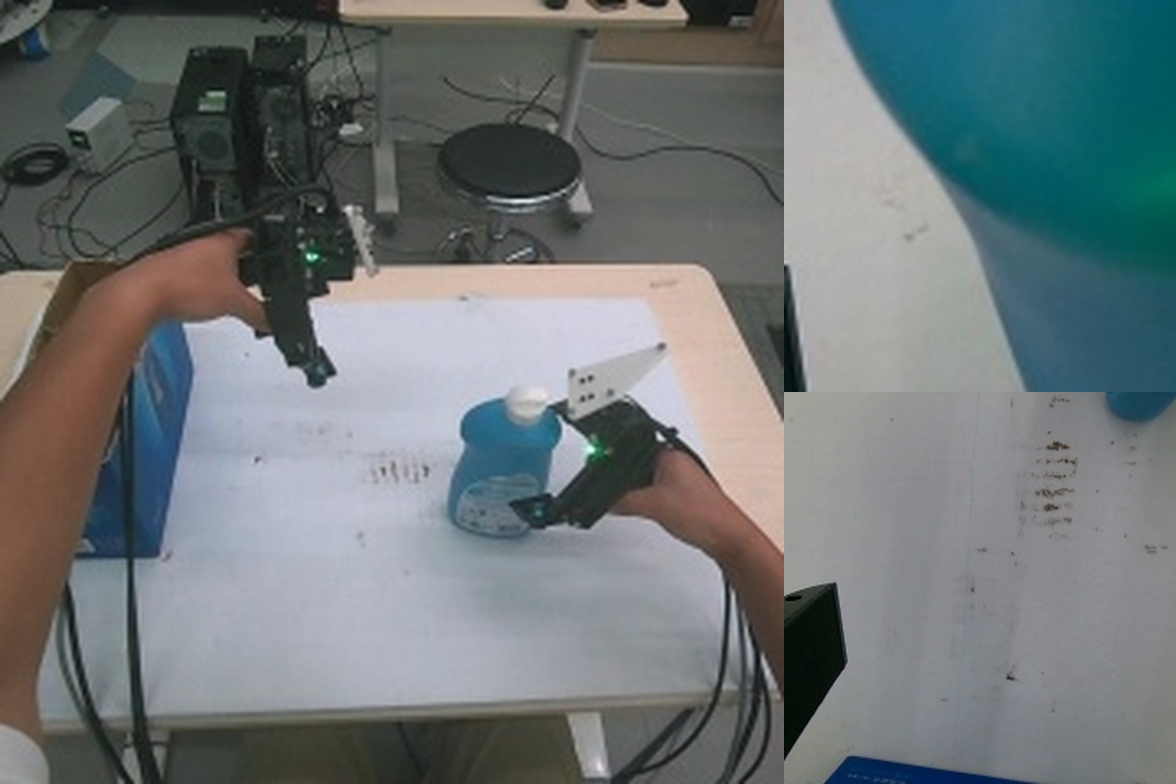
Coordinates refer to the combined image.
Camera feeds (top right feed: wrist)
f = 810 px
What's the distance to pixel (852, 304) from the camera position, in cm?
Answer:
Approximately 22.2 centimeters
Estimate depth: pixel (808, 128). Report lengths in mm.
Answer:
Approximately 269 millimeters
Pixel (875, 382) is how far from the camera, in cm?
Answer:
Approximately 20.6 centimeters
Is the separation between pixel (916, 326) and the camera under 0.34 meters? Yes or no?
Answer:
Yes
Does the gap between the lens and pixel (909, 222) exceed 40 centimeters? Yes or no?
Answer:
No
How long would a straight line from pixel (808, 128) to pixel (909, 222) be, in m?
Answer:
Approximately 0.055 meters
